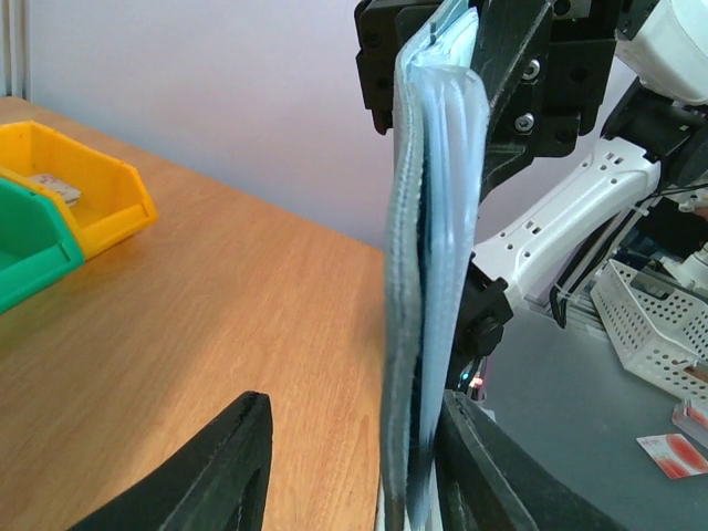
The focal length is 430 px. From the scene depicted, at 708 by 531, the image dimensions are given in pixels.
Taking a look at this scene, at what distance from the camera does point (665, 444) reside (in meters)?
0.57

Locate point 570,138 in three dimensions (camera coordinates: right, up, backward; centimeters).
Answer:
(9.3, 5.2, -18.1)

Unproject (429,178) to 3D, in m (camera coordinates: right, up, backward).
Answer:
(0.014, 0.015, -0.078)

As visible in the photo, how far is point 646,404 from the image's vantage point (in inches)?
24.92

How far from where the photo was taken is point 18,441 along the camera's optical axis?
302mm

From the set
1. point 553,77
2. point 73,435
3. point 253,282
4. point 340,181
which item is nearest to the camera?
point 553,77

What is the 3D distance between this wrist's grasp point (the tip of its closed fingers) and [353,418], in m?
0.35

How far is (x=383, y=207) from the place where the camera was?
735 millimetres

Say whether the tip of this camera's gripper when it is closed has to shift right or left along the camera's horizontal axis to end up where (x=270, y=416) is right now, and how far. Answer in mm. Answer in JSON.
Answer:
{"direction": "left", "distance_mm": 18}

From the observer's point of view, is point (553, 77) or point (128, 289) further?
point (128, 289)

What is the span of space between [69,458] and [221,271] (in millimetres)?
268

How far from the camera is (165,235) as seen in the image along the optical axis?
1.826ft

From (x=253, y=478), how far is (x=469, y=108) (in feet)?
0.28

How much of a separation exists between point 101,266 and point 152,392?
7.03 inches

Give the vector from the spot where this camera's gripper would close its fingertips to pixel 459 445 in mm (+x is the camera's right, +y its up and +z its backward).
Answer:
(19, 1, 19)

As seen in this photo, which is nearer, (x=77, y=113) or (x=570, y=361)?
(x=570, y=361)

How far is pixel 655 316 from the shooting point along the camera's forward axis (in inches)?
35.50

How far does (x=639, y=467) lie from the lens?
1.687ft

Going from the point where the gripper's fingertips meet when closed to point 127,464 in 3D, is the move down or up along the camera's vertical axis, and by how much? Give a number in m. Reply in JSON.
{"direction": "down", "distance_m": 0.115}

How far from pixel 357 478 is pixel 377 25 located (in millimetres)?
348

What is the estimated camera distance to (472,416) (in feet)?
0.26

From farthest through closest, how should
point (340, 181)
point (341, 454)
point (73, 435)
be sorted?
1. point (340, 181)
2. point (341, 454)
3. point (73, 435)

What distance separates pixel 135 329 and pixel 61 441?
0.12 meters

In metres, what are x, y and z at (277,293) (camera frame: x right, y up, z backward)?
(-0.092, -0.039, -0.543)

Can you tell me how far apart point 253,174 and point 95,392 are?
463 millimetres

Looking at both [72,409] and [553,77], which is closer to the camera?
[553,77]

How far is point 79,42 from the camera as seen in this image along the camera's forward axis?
685 millimetres
